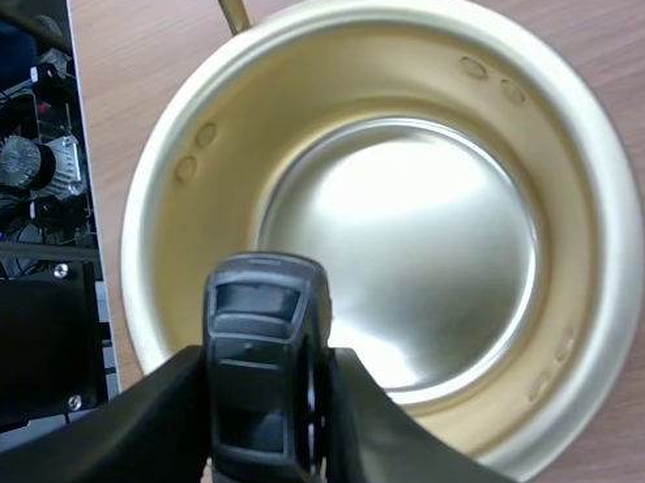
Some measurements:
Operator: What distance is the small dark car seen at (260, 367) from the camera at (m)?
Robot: Close to 0.102 m.
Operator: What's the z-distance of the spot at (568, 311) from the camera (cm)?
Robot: Looks like 14.7 cm.
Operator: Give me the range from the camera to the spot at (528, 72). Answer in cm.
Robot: Its depth is about 15.0 cm.
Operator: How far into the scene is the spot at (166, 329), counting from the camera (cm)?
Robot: Roughly 18.6 cm from the viewpoint.
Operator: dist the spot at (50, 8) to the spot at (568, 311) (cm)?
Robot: It comes to 146.6 cm.
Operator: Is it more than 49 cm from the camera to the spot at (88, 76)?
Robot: No
